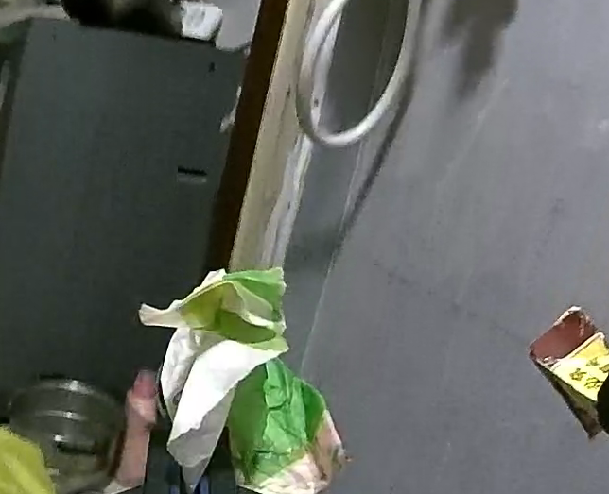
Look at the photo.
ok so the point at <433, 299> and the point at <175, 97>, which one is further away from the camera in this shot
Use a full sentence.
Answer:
Between the point at <433, 299> and the point at <175, 97>, the more distant from the lens is the point at <175, 97>.
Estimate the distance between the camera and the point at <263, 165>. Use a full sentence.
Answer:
The point at <263, 165> is at a depth of 0.864 meters.
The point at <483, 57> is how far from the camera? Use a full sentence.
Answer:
Seen from the camera, the point at <483, 57> lies at a depth of 0.715 meters.
